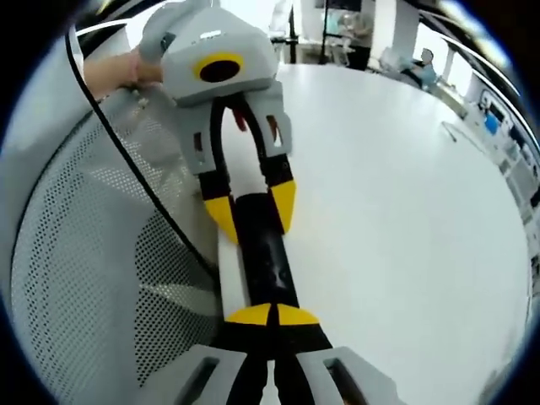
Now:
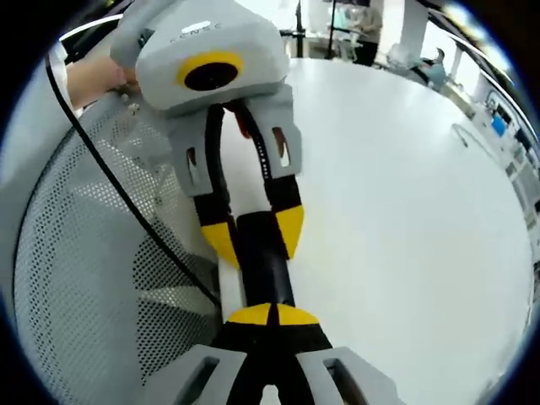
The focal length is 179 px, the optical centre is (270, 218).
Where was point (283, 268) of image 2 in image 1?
[279, 240]
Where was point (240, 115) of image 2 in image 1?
[238, 106]
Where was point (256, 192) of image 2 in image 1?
[253, 178]
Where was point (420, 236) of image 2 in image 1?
[410, 218]
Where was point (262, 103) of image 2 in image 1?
[258, 95]
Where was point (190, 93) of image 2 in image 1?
[203, 84]
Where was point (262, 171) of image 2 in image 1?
[258, 152]
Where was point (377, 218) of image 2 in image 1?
[367, 200]
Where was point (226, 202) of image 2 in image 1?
[227, 180]
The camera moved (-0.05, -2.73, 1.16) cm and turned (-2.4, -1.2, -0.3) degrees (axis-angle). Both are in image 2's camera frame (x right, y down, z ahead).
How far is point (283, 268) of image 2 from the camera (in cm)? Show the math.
Match in image 1: (279, 240)
Lens distortion: small
With the camera's turn undone = (279, 240) rotated by (2.4, 1.2, 0.3) degrees = (283, 233)
Disparity in y = 233 - 268 = -35 px
Pixels from centre = 233 - 218 = 15 px
Depth = (focal length * move down - pixels from centre * move ahead) / disparity = (179 * (-2.73) - 15 * 1.16) / (-35) = (-488.67 - 17.4) / (-35) = -506.07 / (-35) = 14.5 cm
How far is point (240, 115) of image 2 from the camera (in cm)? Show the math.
Match in image 1: (238, 106)
Lens distortion: too large to triangulate
Depth ~ 10.6 cm
